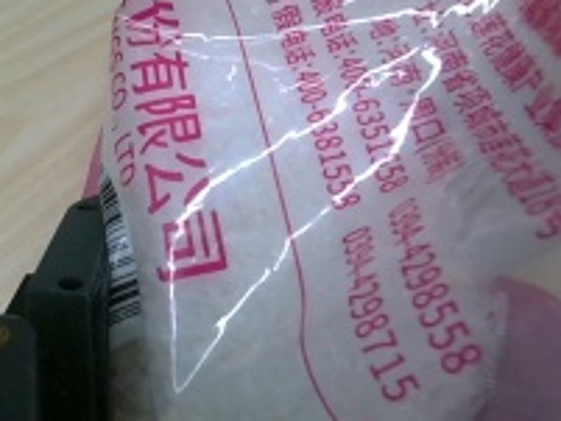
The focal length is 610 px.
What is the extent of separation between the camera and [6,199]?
0.156 metres

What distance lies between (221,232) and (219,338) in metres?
0.014

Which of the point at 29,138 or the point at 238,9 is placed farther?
the point at 29,138

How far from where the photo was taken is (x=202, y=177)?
8.2 centimetres

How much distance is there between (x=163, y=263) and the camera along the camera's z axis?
0.077 metres

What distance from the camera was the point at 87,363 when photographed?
0.067 meters

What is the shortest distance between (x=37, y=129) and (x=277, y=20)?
101 mm

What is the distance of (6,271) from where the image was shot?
0.472 feet

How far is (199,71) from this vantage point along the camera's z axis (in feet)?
0.295

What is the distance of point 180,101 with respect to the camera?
0.086 meters

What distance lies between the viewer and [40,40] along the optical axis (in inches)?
7.54

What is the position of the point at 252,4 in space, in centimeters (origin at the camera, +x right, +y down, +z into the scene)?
(-0.5, -3.2, 9.7)

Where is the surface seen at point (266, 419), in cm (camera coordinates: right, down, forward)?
(-0.2, 2.5, 7.2)

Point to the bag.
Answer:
(389,230)

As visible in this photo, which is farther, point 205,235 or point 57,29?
point 57,29

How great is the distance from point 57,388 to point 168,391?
0.013 metres
